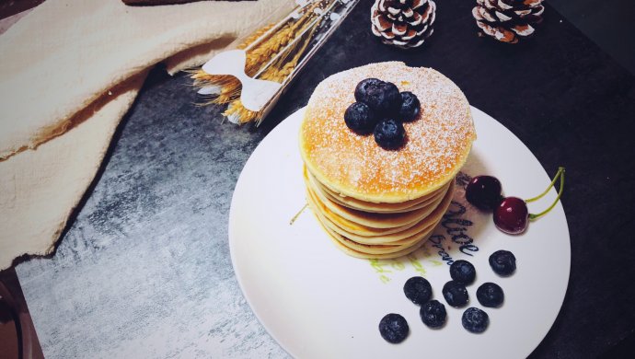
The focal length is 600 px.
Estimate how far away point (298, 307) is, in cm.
28.5
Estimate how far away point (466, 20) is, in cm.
39.3
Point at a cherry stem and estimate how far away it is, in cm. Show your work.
Pixel: (557, 198)
Endpoints: (533, 219), (563, 167)
Span in the image = √((563 - 533)² + (219 - 167)²) = 60 px
Actual span ≈ 3.2 cm
Depth = focal length · actual span / span in the image = 600 · 3.2 / 60 = 32.0 cm
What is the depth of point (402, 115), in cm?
26.6
